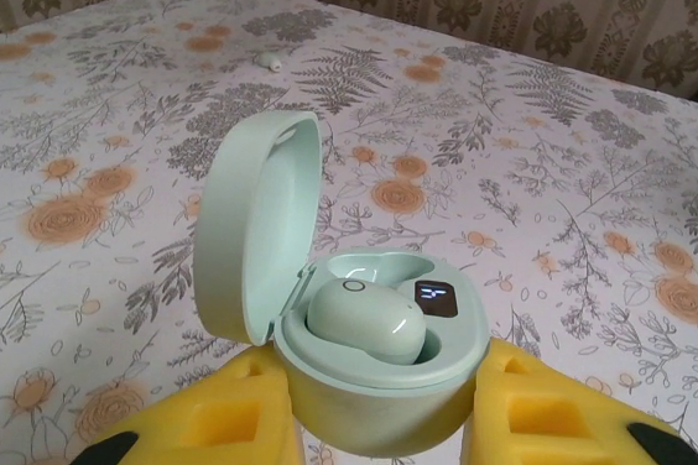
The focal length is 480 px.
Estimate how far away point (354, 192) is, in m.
0.355
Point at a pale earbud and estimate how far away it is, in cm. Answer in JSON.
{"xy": [355, 313], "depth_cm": 8.1}
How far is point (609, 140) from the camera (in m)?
0.460
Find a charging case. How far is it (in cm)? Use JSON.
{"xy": [365, 406], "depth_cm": 7.3}
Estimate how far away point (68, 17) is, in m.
0.532
